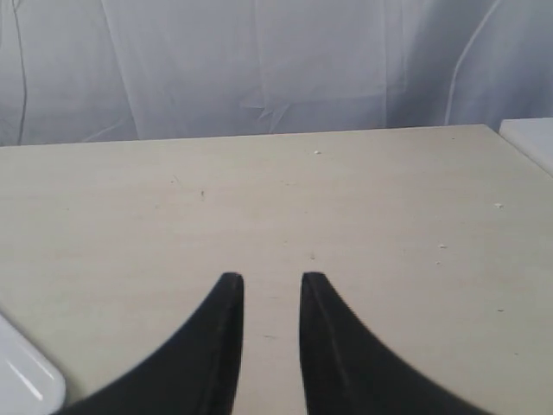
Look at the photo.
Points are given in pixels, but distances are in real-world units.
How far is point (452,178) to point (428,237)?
about 14.3 centimeters
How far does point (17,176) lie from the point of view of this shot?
about 58.1 centimeters
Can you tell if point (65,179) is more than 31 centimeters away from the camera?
yes
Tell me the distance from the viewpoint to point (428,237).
about 44.3 centimeters
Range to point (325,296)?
about 10.1 centimeters
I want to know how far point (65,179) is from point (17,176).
about 6.7 centimeters
